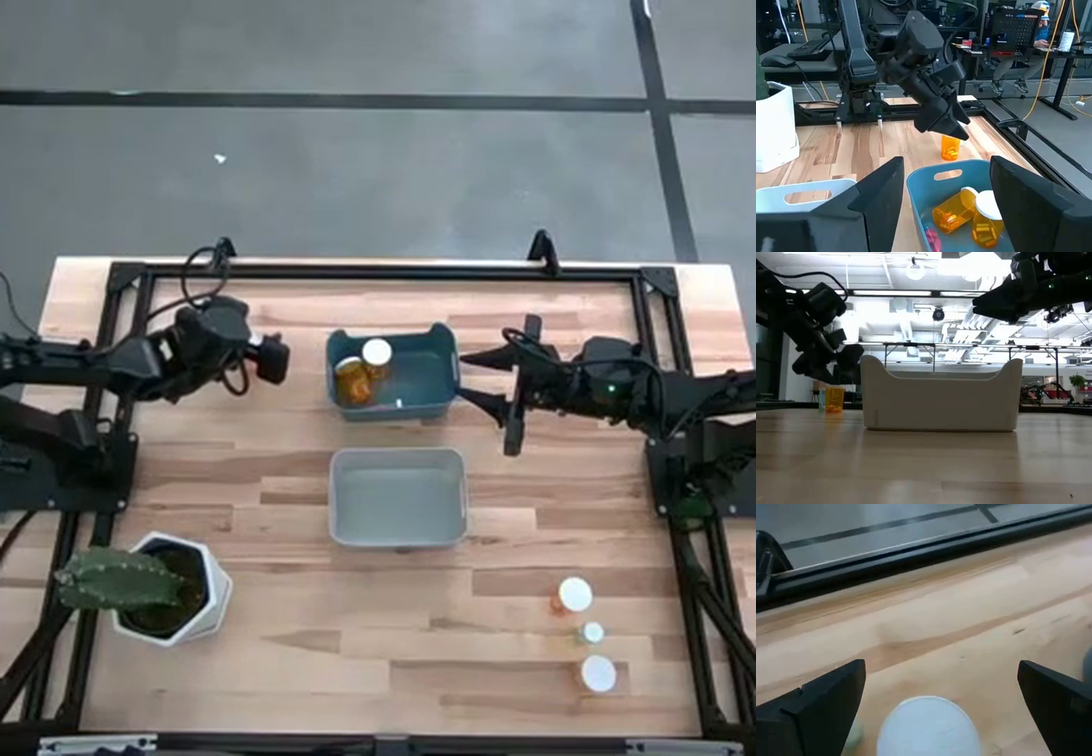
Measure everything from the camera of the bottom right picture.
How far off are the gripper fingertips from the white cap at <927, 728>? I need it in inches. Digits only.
1.1

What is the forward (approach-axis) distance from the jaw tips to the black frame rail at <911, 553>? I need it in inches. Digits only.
6.5

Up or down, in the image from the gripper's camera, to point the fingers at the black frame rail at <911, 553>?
up

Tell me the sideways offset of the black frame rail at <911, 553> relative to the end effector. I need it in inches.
left by 1.1

